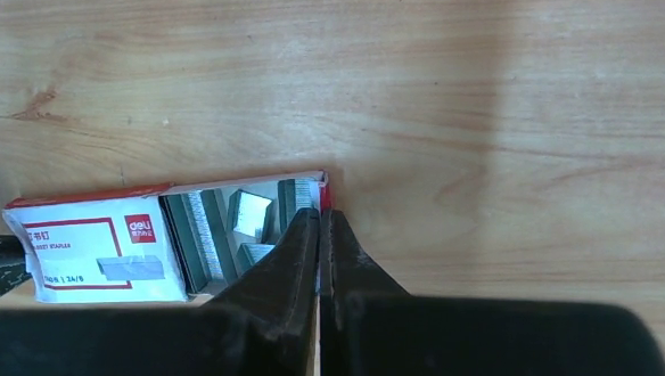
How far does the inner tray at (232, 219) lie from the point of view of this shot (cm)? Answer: 15.6 cm
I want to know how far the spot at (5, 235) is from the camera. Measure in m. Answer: 0.177 m
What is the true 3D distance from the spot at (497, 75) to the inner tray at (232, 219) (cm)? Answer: 8.9 cm
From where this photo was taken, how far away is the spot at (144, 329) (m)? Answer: 0.033 m
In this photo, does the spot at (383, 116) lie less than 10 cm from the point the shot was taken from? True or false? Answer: false
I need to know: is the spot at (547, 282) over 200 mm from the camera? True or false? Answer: false
